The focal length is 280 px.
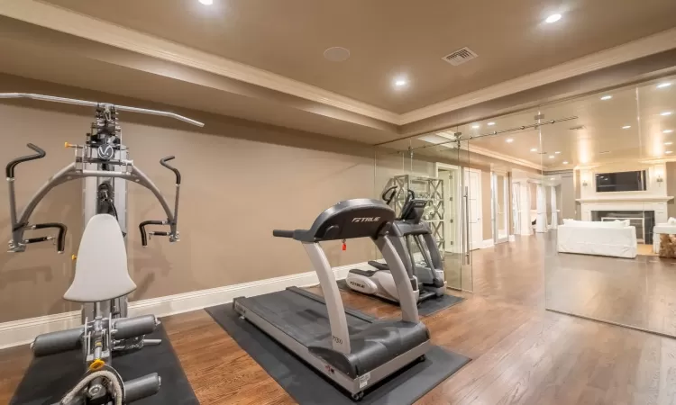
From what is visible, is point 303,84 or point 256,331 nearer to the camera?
point 256,331

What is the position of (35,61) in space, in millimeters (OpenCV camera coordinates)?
(-2568, -1198, 2373)

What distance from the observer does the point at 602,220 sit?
3623 millimetres

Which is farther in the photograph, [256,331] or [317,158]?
[317,158]

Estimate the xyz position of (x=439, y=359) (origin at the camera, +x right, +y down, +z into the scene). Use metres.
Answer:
(0.79, 1.23, 2.18)

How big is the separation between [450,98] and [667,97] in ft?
7.00

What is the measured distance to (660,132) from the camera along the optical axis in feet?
9.86

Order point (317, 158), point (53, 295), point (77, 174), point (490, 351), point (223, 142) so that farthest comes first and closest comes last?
1. point (317, 158)
2. point (223, 142)
3. point (53, 295)
4. point (490, 351)
5. point (77, 174)

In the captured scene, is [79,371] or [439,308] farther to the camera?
[439,308]

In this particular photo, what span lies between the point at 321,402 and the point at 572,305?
10.8ft

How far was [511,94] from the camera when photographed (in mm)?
3453

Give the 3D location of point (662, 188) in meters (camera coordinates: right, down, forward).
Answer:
(3.47, -0.15, 3.00)

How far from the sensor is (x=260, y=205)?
4.05 metres

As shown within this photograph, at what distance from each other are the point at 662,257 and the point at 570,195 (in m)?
1.12

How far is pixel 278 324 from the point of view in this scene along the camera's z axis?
2.57 metres

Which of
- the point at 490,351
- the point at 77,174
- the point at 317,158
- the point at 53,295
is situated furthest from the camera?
the point at 317,158

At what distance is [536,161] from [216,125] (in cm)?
877

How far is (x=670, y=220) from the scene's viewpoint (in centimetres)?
304

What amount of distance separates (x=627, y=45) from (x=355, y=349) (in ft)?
12.1

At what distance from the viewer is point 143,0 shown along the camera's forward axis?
2115 mm

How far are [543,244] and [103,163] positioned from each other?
9.78 metres

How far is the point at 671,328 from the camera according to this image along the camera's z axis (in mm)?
2629

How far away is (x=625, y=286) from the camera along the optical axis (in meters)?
3.80
